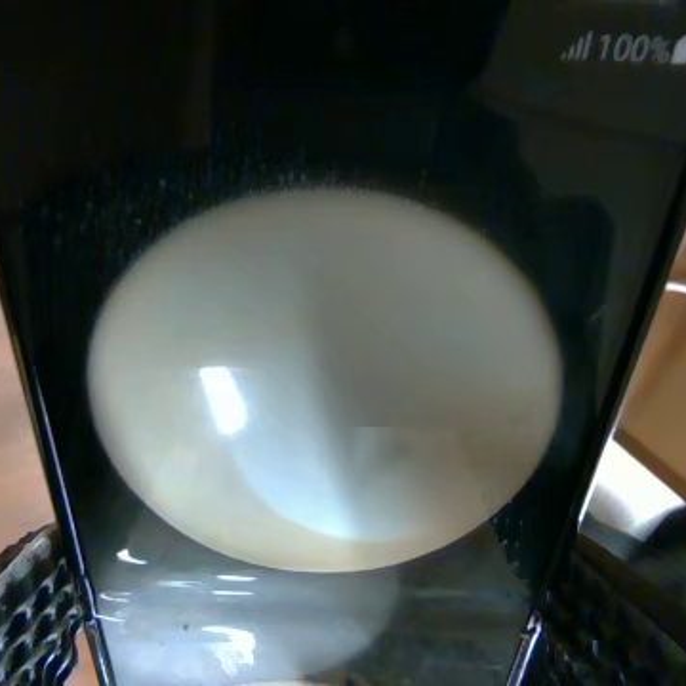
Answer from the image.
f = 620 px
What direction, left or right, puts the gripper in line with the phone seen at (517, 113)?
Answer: Right.
